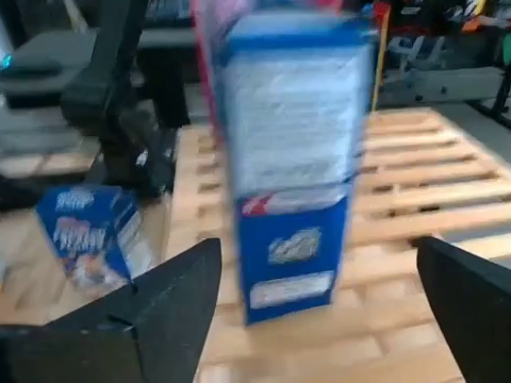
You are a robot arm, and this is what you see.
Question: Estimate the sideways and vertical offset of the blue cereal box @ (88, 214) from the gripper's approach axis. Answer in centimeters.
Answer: Left by 18.7 cm, down by 6.8 cm.

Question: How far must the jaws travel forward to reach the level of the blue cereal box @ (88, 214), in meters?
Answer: 0.175 m.

